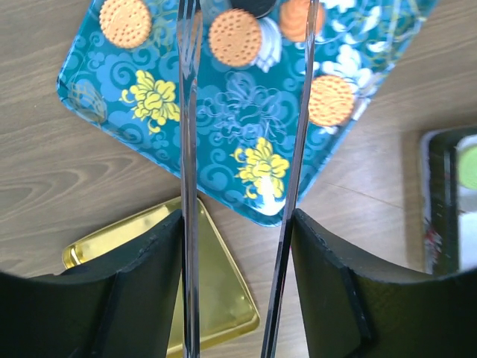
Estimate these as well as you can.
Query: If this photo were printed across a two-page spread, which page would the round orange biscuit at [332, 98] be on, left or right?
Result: Right
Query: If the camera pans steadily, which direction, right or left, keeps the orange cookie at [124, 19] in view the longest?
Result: Left
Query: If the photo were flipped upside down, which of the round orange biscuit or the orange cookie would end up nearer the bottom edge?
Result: The orange cookie
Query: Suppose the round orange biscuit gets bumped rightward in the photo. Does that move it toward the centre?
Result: No
